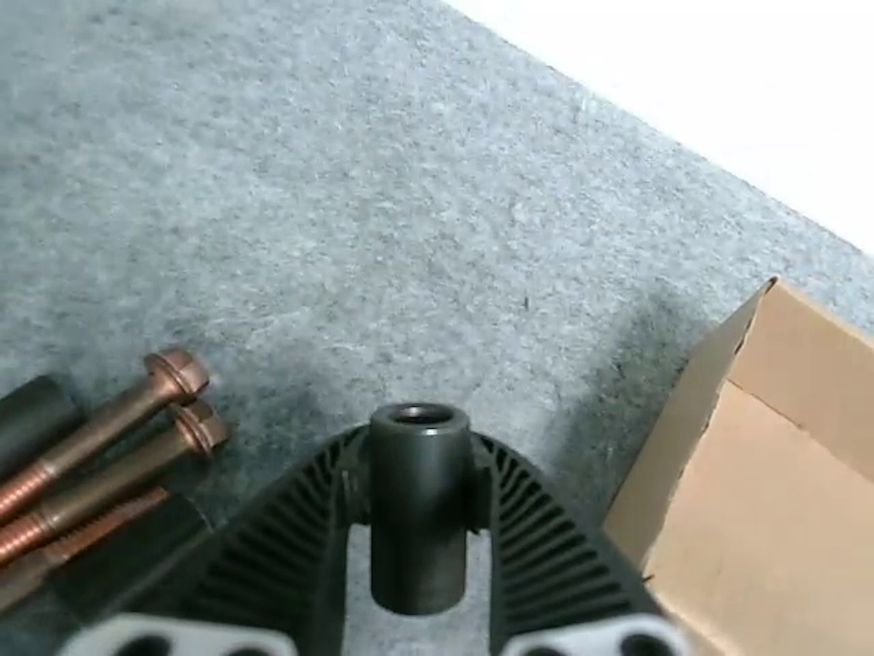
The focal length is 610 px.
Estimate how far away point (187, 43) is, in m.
0.289
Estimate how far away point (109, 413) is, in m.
0.164
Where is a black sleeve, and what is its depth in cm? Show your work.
Location: (419, 504)
Edges: (420, 403), (426, 615)
Size in the image = sqrt((426 - 420)**2 + (615 - 403)**2) = 212 px
Real size ~ 3.8 cm
Distance = focal length * real size / size in the image = 610 * 3.8 / 212 = 10.9 cm
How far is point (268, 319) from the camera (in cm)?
20.7
